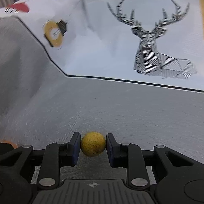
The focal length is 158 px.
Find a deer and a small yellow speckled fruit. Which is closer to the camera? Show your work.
Deer: at (147, 43), depth ≈ 30.8 cm
Small yellow speckled fruit: at (93, 144), depth ≈ 12.4 cm
Comparison: 12.4 < 30.8
Closer: small yellow speckled fruit
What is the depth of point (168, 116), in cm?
20.3
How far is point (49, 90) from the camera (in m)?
0.293
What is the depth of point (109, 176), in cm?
16.3
